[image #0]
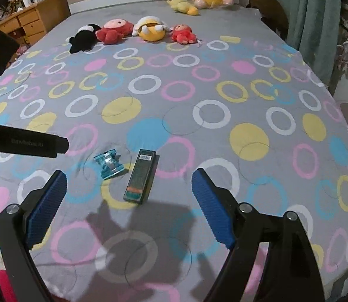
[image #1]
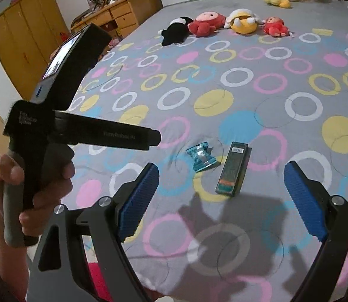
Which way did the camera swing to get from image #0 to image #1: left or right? left
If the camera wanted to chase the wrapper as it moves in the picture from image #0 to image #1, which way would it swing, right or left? right
